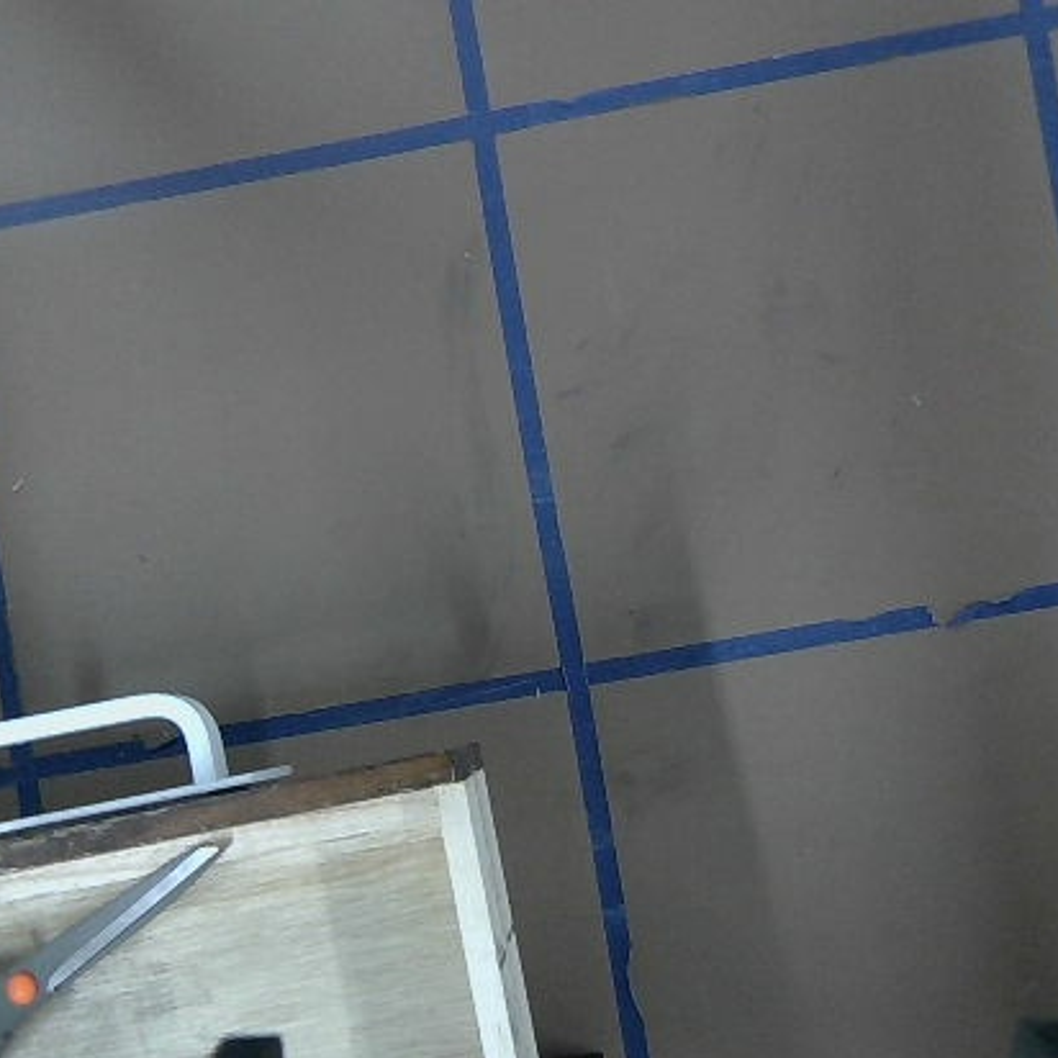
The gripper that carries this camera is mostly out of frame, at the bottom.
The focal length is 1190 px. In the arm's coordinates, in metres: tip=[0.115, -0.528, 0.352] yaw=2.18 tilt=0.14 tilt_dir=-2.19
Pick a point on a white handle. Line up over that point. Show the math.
White handle: at (201, 738)
Spot straight below the gripper: (623, 780)
Offset right in the picture ≈ -0.131 m
Offset up in the picture ≈ 0.031 m
Picture right, in the arm's axes = (cos(yaw), sin(yaw)) = (cos(2.18), sin(2.18)) = (-0.572, 0.820)
Picture up, in the arm's axes = (-sin(yaw), cos(yaw)) = (-0.820, -0.572)
Move = offset right × picture right + offset up × picture up = -0.131 × (-0.572, 0.820) + 0.031 × (-0.820, -0.572) = (0.050, -0.125) m
New position = tip + move = (0.115, -0.528) + (0.050, -0.125) = (0.165, -0.653) m
Length of the move = √(0.050² + (-0.125)²) = 0.135 m
Already lined up (within 0.02 m)? 0.135 ≥ 0.02, so no
